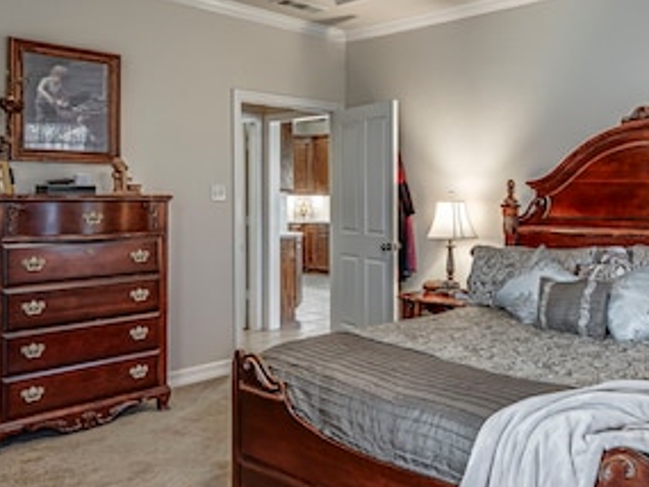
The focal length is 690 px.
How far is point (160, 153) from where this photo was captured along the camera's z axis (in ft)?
16.3

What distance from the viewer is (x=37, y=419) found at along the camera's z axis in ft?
13.5

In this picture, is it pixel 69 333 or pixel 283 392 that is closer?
pixel 283 392

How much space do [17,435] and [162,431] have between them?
71cm

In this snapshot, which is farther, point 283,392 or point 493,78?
point 493,78

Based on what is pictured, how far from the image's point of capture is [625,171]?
149 inches

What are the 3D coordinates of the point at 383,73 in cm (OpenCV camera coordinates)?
(49, -138, 555)

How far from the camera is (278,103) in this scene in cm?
551

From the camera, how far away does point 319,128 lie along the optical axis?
10408 mm

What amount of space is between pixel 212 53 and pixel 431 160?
175 cm

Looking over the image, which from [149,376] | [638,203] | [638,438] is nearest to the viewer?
[638,438]

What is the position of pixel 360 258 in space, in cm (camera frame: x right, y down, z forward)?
(31, 10, 536)

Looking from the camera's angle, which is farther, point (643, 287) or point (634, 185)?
point (634, 185)

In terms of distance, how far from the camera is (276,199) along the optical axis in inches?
274

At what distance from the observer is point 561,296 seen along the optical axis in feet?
10.5

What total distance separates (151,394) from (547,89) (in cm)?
309

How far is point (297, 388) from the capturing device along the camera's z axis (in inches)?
107

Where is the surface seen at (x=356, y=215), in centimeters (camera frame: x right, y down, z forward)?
(27, -23, 537)

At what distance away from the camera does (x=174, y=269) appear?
509cm

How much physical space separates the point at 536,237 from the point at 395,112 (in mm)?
1374

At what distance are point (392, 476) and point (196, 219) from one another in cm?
322

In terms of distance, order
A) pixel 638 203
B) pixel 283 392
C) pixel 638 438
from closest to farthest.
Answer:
pixel 638 438
pixel 283 392
pixel 638 203

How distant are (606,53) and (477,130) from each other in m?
1.15
